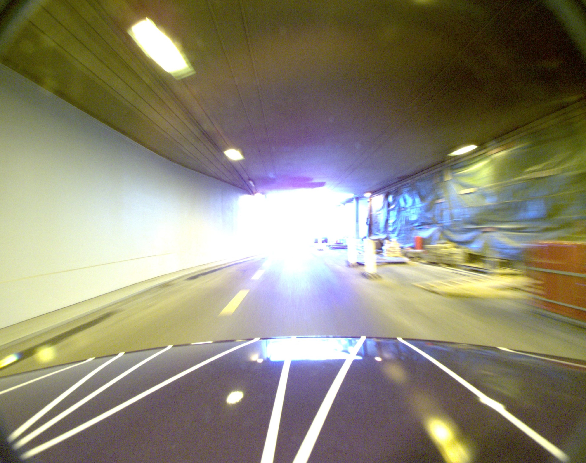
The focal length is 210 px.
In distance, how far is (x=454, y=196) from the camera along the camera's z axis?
8.71 m

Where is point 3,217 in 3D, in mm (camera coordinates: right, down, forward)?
(-4812, -268, 3404)

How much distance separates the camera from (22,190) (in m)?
3.64

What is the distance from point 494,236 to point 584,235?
2.14m

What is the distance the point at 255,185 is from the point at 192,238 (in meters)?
4.58

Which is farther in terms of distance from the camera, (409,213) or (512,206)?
(409,213)

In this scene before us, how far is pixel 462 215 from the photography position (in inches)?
324

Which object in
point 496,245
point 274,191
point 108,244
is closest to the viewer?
point 108,244

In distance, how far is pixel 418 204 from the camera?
11.0m

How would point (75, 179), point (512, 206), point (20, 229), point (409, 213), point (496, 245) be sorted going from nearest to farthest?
point (20, 229), point (75, 179), point (512, 206), point (496, 245), point (409, 213)

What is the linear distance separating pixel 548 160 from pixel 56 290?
12.2 meters

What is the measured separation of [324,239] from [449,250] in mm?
17900

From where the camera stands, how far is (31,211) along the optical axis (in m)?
3.76

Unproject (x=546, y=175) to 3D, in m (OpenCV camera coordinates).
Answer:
(6.90, -1.60, 5.64)

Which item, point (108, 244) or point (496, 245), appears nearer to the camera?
point (108, 244)

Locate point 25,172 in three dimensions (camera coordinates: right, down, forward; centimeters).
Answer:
(-480, -109, 368)

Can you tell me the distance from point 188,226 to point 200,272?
205cm

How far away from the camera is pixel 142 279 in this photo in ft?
21.5

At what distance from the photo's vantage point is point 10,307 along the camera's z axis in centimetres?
345

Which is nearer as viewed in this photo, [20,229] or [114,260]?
[20,229]

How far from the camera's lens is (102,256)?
5195 millimetres

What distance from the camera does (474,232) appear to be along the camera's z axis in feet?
25.5

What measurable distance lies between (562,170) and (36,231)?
12.0 m
